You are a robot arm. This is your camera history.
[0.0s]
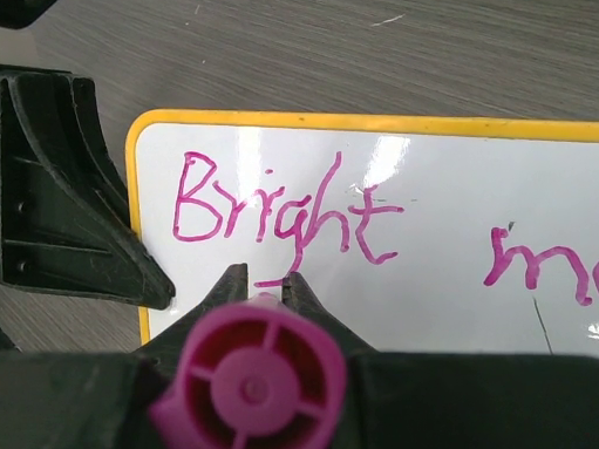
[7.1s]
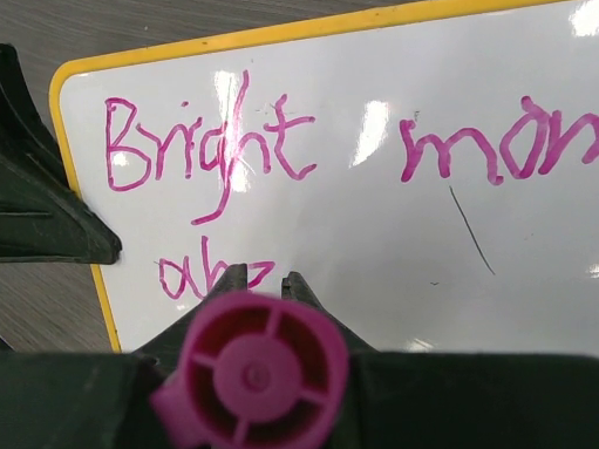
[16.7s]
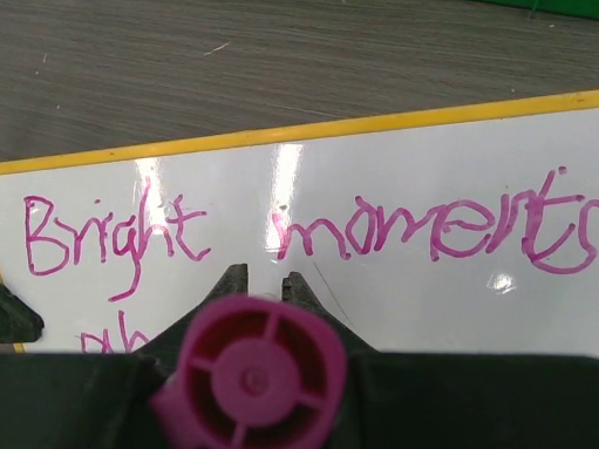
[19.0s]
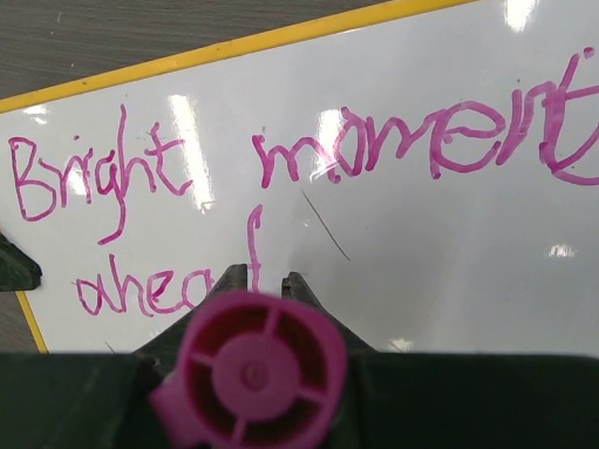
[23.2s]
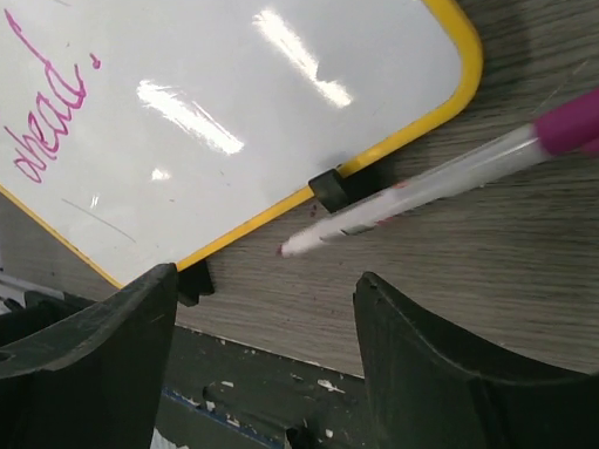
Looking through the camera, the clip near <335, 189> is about 17.9 centimetres away.
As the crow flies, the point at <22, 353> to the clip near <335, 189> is 12.5 centimetres.
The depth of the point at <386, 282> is 13.1 centimetres.
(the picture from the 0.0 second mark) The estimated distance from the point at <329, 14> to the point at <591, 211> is 28.9 centimetres.
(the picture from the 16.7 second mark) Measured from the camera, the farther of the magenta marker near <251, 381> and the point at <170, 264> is the point at <170, 264>.
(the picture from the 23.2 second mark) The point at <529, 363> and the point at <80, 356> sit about 7.5 centimetres from each other.
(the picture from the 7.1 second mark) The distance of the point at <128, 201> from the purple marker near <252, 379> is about 17.4 centimetres.
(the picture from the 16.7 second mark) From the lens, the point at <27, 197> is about 21.2 centimetres away.
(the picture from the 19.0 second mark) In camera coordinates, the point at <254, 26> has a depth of 34.3 centimetres.
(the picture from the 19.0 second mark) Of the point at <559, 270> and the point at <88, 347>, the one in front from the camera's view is the point at <559, 270>.
